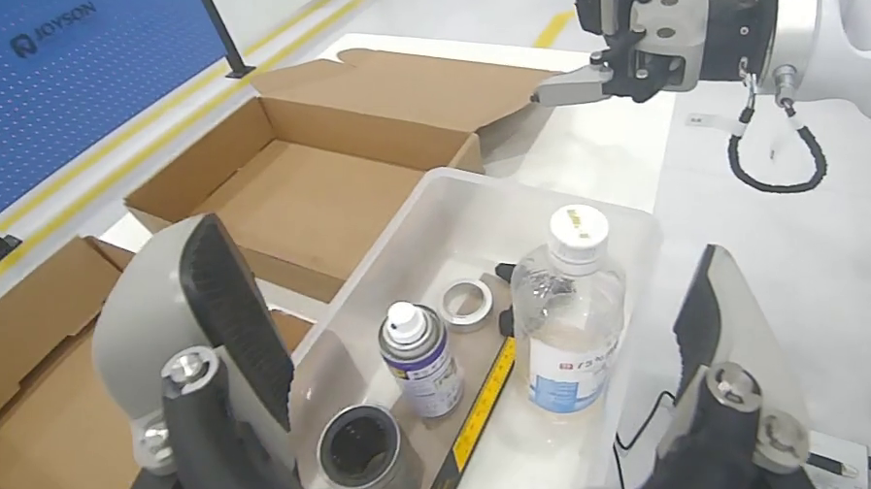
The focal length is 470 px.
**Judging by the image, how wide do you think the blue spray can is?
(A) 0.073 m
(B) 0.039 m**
B

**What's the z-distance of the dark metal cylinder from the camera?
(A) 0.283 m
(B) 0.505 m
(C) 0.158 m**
A

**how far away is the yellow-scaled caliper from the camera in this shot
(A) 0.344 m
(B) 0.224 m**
A

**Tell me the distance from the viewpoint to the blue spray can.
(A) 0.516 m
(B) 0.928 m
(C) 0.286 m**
C

